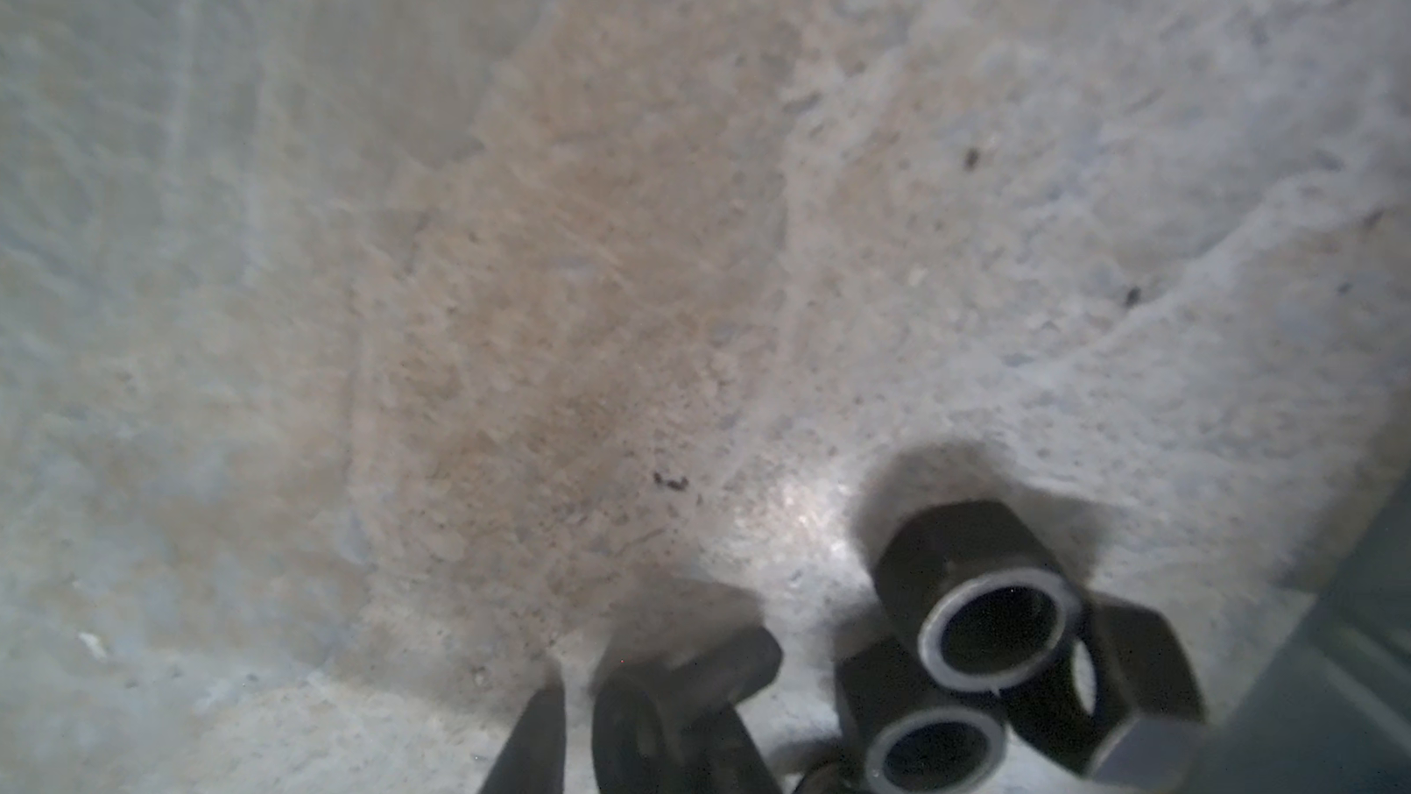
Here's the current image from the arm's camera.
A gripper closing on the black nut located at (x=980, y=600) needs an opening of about 2.0cm.
